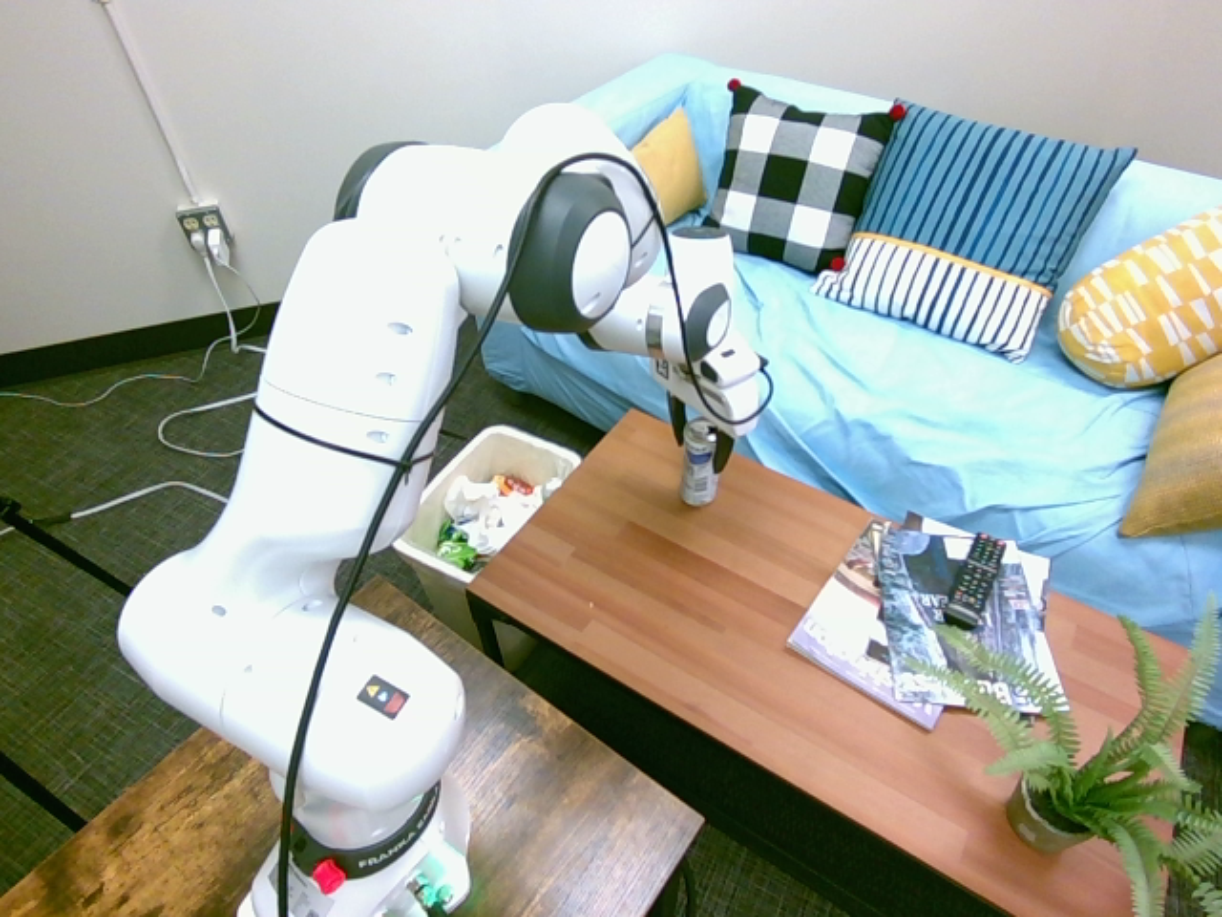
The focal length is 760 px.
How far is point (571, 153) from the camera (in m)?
0.56
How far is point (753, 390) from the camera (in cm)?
97.3
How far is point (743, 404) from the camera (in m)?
0.97
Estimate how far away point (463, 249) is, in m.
0.49
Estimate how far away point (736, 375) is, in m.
0.95
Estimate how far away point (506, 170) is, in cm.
50.1
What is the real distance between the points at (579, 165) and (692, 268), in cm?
34.4
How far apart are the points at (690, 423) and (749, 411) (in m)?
0.17
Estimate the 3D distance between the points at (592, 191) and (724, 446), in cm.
60.9
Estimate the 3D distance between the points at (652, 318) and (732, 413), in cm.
18.4
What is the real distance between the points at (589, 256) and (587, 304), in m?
0.03
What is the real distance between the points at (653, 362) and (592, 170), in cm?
56.2
